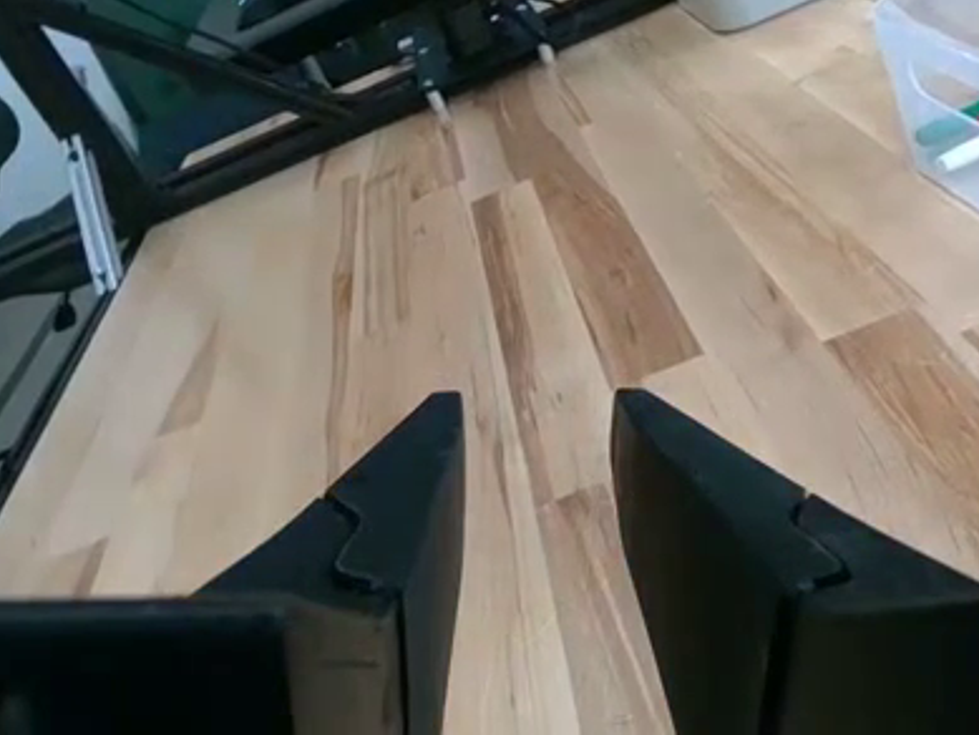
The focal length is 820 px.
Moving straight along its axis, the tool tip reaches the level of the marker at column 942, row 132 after 11.8 in.
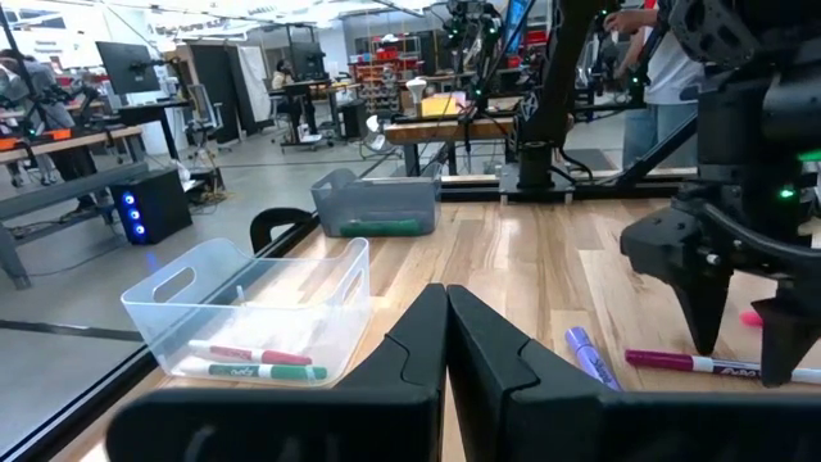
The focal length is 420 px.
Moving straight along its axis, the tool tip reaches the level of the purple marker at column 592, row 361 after 7.0 in.
